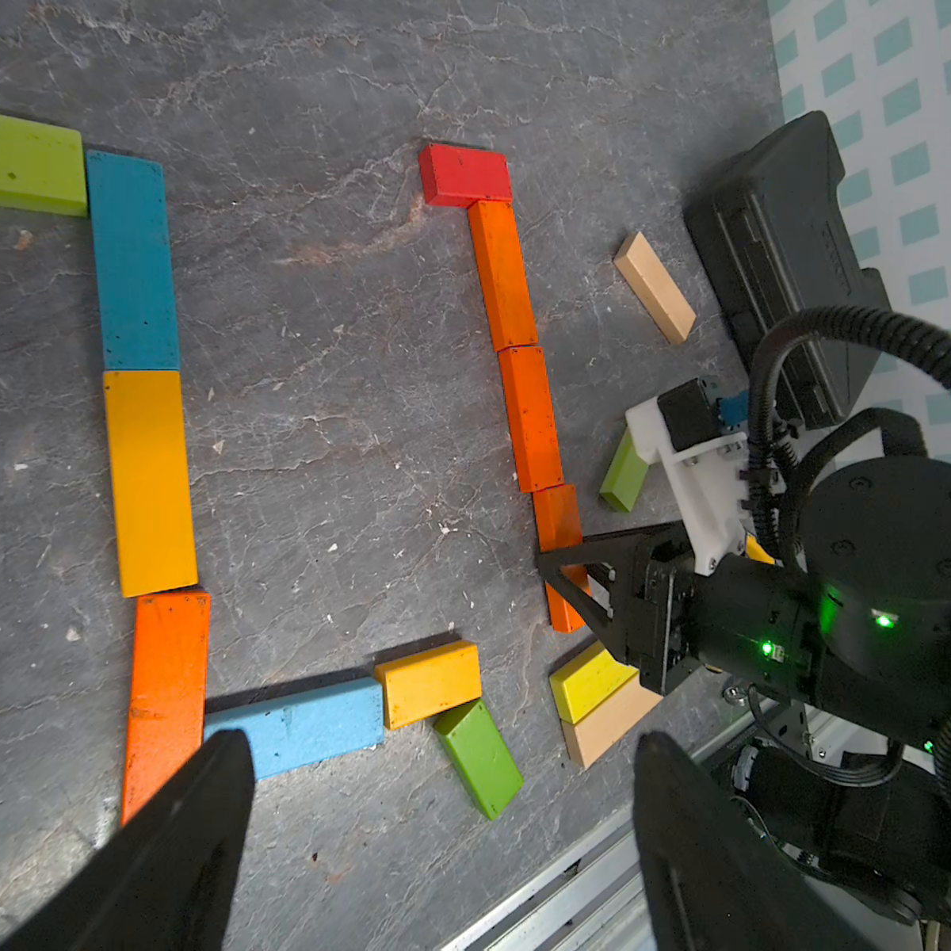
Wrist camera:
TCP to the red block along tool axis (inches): 12
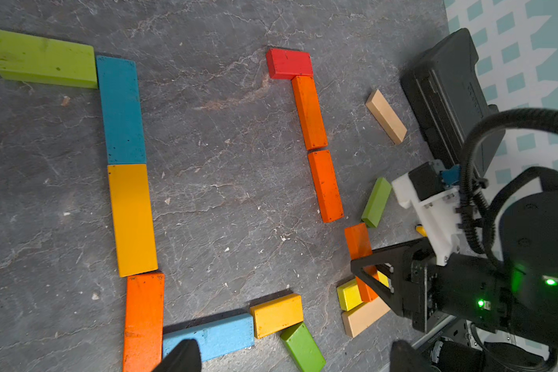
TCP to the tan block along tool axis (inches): 15
